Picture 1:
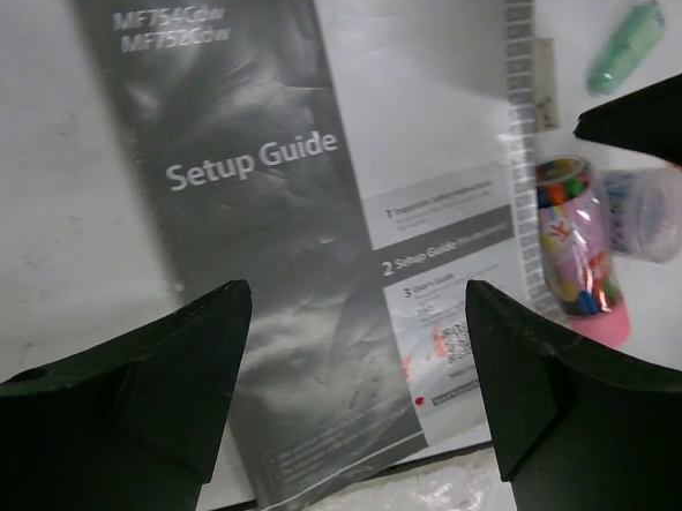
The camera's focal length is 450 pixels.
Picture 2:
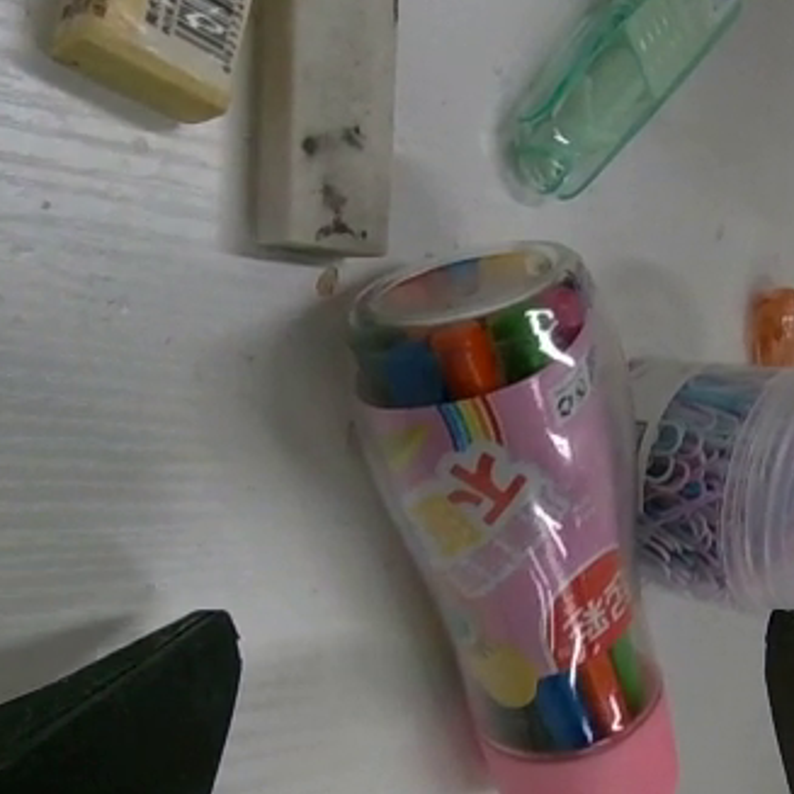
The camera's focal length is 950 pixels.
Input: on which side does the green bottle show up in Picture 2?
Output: right
